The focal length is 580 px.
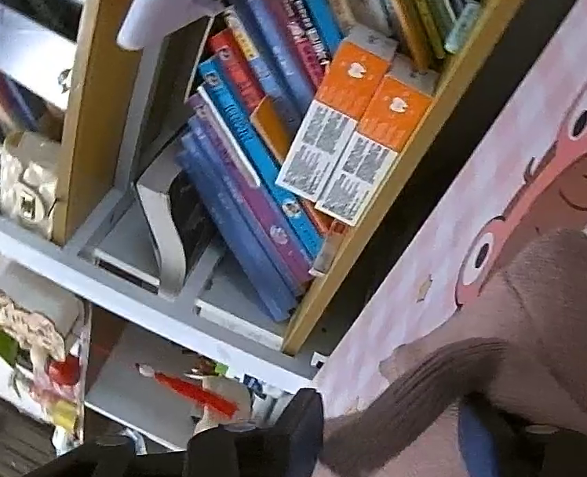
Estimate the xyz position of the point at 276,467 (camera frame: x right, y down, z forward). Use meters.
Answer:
(-0.003, 0.037, 0.090)

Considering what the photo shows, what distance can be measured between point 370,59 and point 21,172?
396 millimetres

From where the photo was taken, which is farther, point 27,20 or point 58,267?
point 58,267

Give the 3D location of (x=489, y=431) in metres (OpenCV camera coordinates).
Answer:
(0.034, 0.034, 0.094)

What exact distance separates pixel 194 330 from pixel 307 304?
0.415 feet

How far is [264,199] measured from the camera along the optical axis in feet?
1.977

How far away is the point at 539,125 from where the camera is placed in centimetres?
29.0

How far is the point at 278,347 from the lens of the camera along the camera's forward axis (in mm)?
685

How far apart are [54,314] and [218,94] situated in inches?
13.98

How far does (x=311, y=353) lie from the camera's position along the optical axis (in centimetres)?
64.5

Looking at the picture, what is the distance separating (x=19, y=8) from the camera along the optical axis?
510mm

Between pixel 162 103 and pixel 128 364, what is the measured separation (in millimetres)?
551

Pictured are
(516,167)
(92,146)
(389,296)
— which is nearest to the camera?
(516,167)

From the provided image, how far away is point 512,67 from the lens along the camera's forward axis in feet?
1.354

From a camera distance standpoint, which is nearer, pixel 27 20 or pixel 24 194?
pixel 27 20

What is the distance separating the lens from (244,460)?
0.091 meters

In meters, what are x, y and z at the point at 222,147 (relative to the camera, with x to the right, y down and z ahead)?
(-0.072, -0.091, 0.584)

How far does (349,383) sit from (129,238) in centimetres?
37.4

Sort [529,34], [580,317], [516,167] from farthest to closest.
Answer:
[529,34] → [516,167] → [580,317]

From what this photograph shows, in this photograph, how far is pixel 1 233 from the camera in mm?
625

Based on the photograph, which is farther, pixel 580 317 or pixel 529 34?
pixel 529 34

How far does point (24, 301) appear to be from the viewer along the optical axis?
686 millimetres

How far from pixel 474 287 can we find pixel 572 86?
0.377ft
